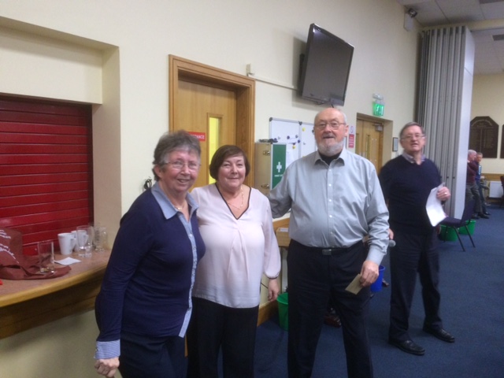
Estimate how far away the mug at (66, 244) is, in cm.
222.0
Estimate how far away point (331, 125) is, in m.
2.249
